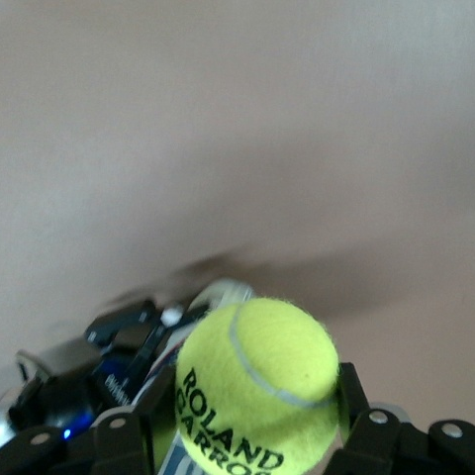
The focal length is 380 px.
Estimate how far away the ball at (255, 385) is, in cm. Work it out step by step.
Actual span ≈ 5.8 cm
Edges: (175, 385), (336, 385)
Span in pixels = 336 - 175 = 161 px
Distance from the camera = focal length · actual span / span in pixels = 380 · 5.8 / 161 = 13.7 cm
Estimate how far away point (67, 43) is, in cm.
34.2
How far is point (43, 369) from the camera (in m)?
0.346
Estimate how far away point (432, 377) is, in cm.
43.3
